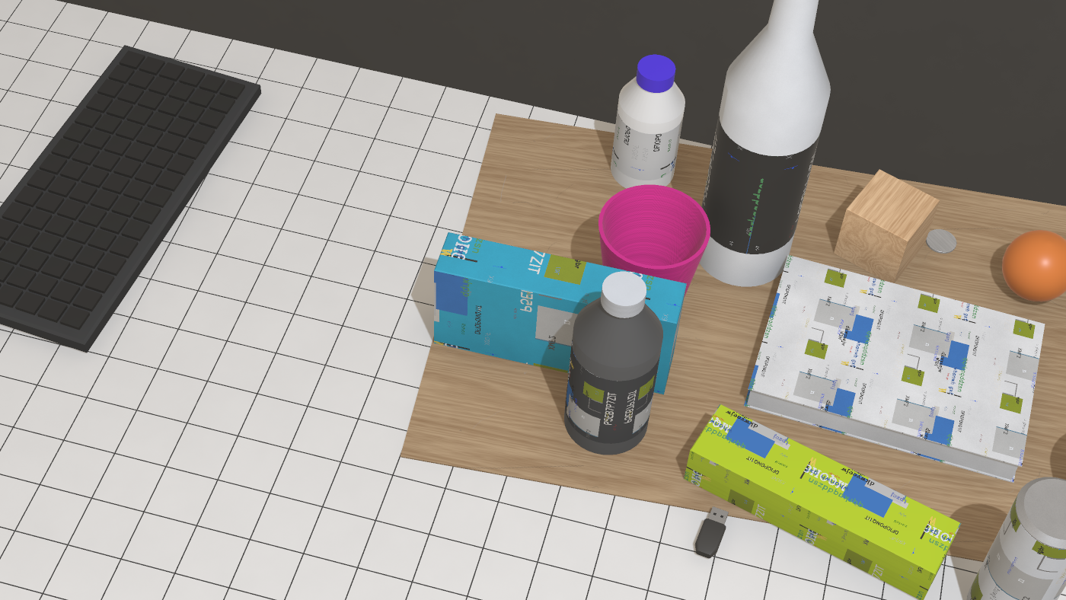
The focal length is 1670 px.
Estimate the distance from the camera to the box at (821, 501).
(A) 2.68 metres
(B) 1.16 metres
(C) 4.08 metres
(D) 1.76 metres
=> B
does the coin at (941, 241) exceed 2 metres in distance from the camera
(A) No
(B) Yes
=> A
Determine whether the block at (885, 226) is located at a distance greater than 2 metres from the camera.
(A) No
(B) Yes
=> A
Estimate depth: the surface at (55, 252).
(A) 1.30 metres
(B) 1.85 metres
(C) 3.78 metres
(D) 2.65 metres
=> A
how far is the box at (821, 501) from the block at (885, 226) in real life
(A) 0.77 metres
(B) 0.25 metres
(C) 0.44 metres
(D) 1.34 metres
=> B
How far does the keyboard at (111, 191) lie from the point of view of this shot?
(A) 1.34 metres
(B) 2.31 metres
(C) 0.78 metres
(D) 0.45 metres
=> A
